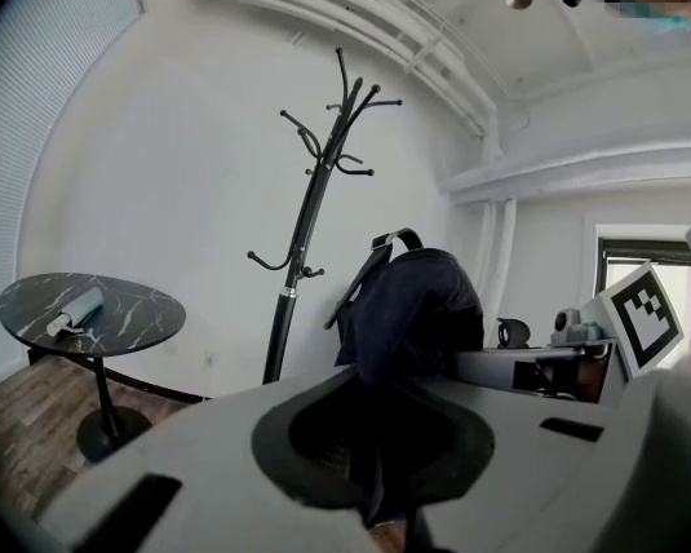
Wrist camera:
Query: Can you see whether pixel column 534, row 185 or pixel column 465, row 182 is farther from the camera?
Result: Pixel column 465, row 182
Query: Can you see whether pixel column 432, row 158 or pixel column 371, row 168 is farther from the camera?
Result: Pixel column 432, row 158
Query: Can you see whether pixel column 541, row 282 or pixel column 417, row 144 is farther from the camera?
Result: Pixel column 417, row 144
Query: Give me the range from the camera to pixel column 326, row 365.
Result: 126 cm
